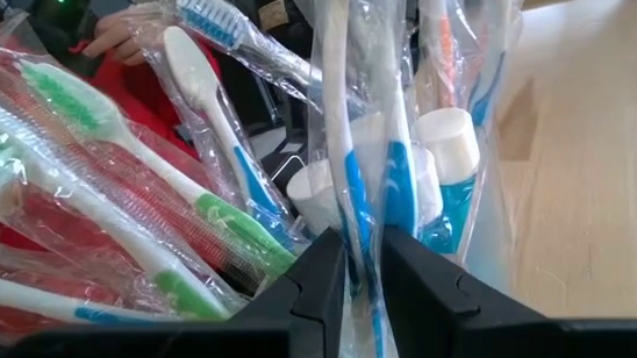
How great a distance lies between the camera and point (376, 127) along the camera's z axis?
97 mm

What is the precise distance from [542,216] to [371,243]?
148 mm

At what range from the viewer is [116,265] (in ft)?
0.33

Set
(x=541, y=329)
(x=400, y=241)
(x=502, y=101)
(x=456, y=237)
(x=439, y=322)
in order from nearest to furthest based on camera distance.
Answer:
(x=541, y=329), (x=439, y=322), (x=400, y=241), (x=456, y=237), (x=502, y=101)

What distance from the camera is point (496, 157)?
9.51 inches

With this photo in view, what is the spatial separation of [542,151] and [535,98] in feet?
0.23

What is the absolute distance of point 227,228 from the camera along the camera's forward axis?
0.10 m

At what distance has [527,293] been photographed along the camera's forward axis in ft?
0.55

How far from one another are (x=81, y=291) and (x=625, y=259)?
207 millimetres

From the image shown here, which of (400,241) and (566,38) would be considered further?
(566,38)

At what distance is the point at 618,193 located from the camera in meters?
0.19

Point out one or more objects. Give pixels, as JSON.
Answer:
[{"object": "wrapped blue toothbrush", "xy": [341, 116]}]

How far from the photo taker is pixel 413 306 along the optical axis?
0.249 feet

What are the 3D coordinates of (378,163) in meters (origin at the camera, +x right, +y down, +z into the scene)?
(0.015, -0.004, 0.096)

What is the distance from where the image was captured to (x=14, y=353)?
3.6cm

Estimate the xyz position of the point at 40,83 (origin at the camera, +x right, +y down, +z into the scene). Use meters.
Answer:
(-0.074, -0.025, 0.100)

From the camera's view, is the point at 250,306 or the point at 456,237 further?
the point at 456,237
